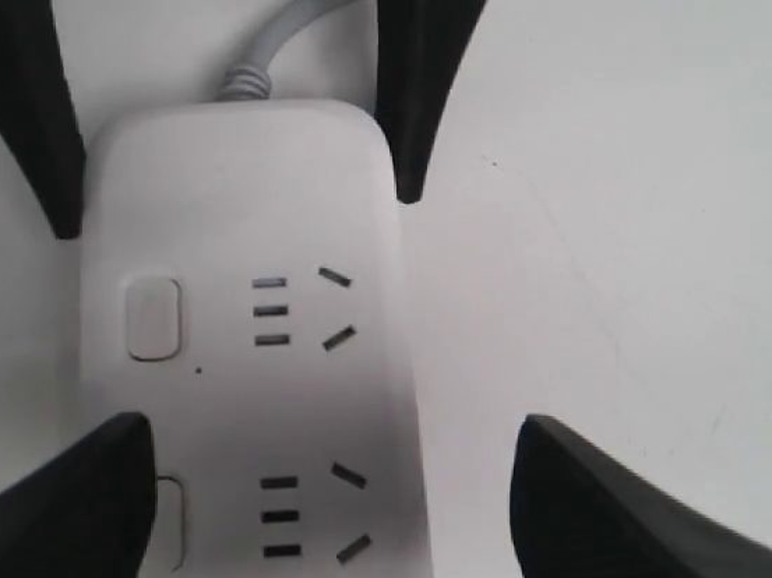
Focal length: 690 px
| the power strip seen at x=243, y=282 lateral displacement from the gripper axis (cm; use signs: + is right) | -1.9 |
| the power strip forward separation from the gripper tips along the gripper's axis (cm) | 4.1 |
